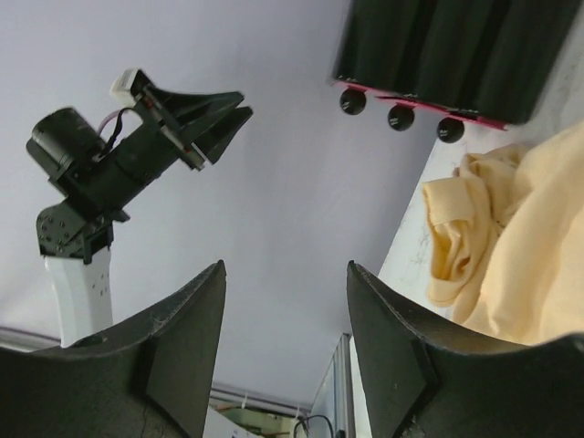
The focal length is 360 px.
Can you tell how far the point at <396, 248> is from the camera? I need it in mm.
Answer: Depth: 593 millimeters.
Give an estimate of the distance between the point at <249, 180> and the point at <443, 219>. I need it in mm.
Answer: Approximately 446 millimeters.
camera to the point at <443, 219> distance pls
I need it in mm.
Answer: Roughly 257 millimeters from the viewpoint.
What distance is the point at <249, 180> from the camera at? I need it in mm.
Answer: 656 millimeters, roughly.
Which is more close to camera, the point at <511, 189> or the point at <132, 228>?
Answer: The point at <511, 189> is nearer.
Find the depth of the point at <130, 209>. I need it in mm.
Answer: Estimated at 707 millimeters.
